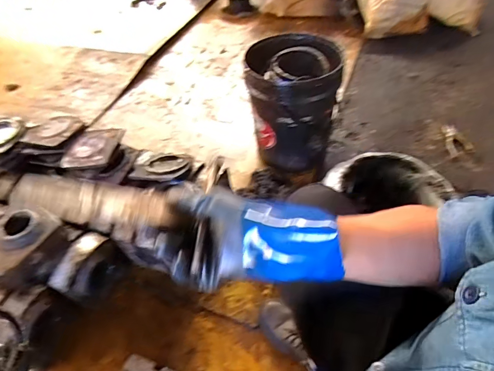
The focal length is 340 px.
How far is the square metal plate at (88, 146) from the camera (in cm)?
99.5
